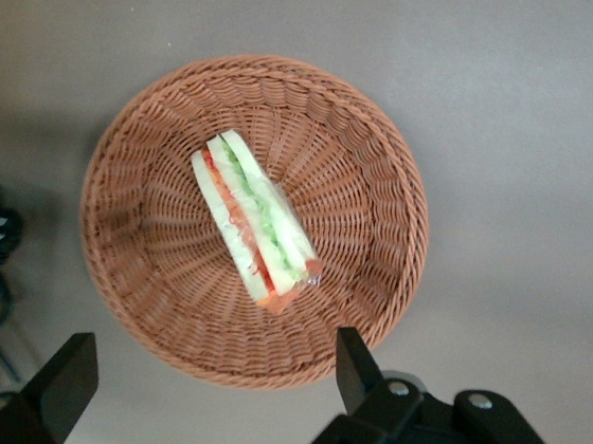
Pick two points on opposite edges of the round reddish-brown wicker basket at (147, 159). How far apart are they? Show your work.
True size ~ 29.1 cm
Edges: (109, 307), (399, 133)
Size in the image = sqrt((399 - 109)**2 + (307 - 133)**2) = 338 px
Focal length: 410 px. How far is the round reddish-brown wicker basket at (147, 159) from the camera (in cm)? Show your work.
Depth = focal length * true size / size in the image = 410 * 29.1 / 338 = 35.3 cm
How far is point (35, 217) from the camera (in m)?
0.411
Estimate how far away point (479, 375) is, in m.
0.422
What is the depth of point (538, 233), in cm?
38.5
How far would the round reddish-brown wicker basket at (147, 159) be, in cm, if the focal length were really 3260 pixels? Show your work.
Depth = focal length * true size / size in the image = 3260 * 29.1 / 338 = 280.7 cm
